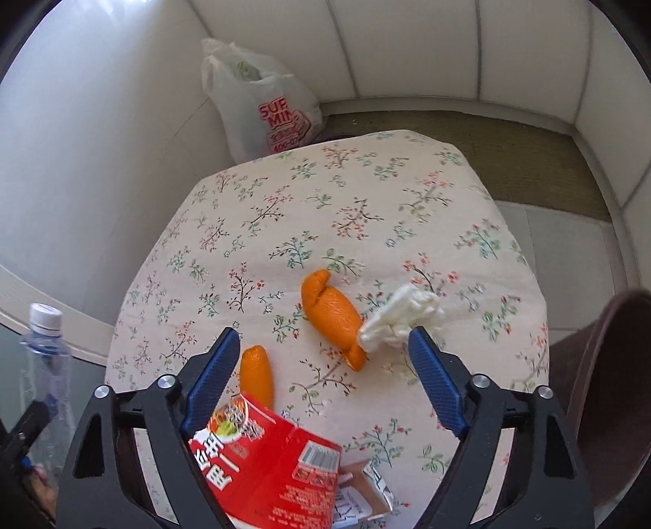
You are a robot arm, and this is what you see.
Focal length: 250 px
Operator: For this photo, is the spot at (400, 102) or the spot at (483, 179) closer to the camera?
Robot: The spot at (483, 179)
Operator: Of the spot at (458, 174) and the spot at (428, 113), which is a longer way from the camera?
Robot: The spot at (428, 113)
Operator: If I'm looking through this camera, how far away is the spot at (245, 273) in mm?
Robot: Around 286 mm
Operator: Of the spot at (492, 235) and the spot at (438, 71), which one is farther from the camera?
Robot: The spot at (438, 71)
